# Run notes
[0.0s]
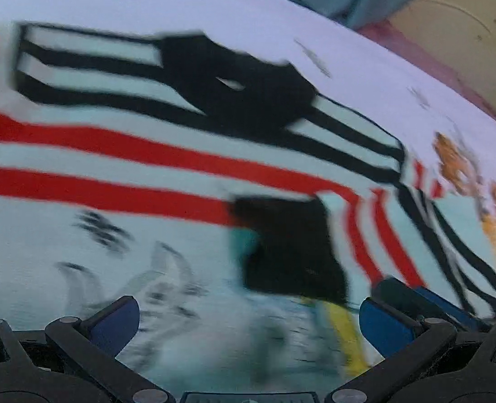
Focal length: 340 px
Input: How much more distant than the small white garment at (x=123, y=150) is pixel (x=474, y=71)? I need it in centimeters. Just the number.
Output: 146.5
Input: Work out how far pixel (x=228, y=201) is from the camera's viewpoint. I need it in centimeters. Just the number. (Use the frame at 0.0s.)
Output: 22.5
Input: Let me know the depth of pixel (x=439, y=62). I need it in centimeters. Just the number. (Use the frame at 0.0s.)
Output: 154.5
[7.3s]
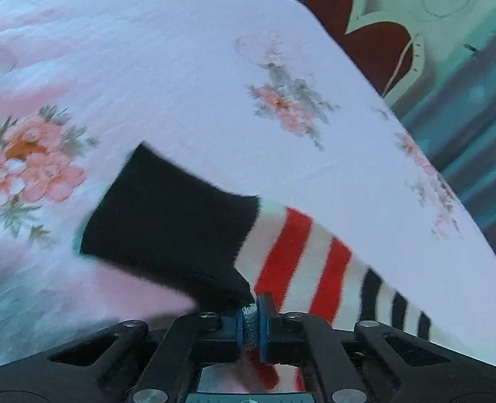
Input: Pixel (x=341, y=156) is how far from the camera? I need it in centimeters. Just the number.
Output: 26.8
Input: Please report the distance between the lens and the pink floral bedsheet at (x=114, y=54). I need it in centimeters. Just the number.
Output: 17.3
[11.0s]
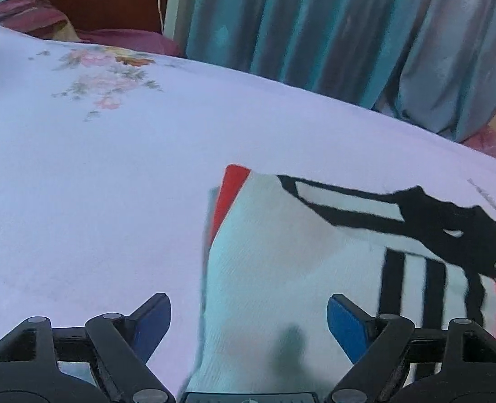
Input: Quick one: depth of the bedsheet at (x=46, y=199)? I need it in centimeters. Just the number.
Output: 22.9
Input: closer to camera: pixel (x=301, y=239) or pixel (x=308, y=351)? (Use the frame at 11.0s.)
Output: pixel (x=308, y=351)
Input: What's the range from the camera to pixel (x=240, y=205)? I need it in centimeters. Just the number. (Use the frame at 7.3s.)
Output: 16.1
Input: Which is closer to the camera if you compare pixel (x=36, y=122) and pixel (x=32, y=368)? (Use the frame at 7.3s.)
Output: pixel (x=32, y=368)
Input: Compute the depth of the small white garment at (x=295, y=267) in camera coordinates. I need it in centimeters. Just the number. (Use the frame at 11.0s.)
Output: 22.8
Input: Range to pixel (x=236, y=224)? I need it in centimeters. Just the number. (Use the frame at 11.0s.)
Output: 23.9
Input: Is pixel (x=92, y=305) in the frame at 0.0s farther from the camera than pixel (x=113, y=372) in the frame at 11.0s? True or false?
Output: True
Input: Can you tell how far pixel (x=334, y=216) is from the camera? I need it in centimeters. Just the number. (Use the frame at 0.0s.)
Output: 25.7
